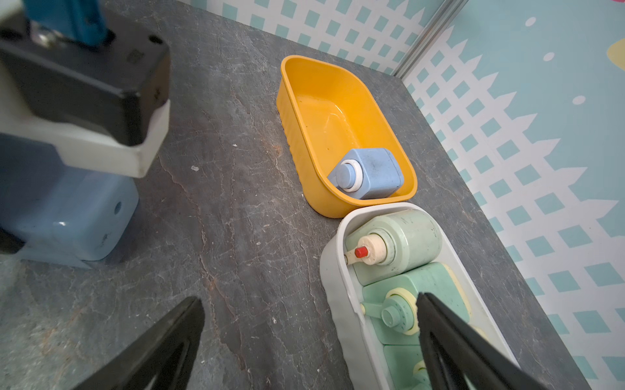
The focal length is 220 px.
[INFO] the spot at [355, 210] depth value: 227 mm
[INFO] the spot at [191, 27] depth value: 367 mm
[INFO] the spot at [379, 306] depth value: 208 mm
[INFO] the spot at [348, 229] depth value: 234 mm
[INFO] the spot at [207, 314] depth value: 187 mm
